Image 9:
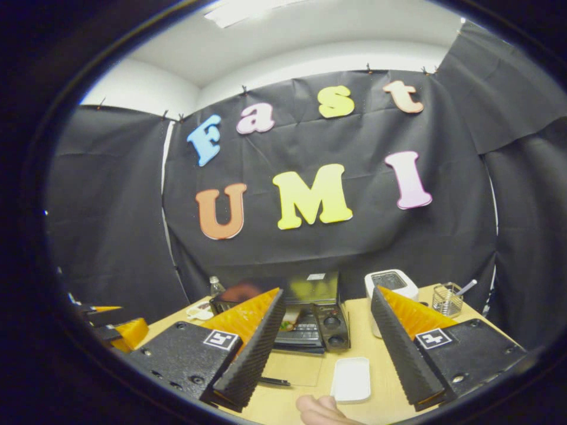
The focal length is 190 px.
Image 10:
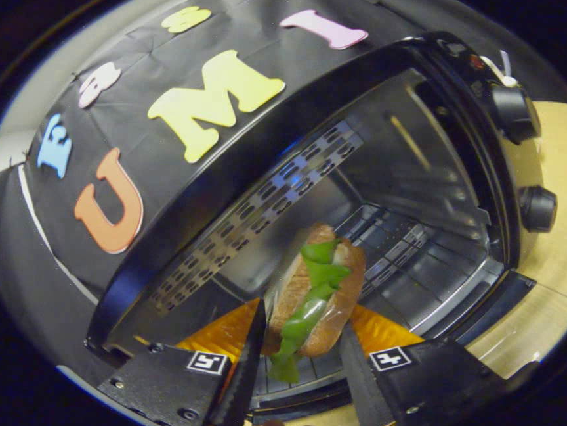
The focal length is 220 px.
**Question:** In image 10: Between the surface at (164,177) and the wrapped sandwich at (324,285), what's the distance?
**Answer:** Roughly 21.0 inches

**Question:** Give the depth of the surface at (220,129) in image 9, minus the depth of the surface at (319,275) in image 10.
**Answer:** 36.4 inches

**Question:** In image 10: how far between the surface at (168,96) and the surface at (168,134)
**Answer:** Roughly 5.8 inches

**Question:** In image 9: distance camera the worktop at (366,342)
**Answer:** Roughly 14.7 inches

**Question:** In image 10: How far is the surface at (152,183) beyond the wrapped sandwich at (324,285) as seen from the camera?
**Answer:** Roughly 15.4 inches

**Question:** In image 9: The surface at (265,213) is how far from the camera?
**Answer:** Roughly 35.6 inches

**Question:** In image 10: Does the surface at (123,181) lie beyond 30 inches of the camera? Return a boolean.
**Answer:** False

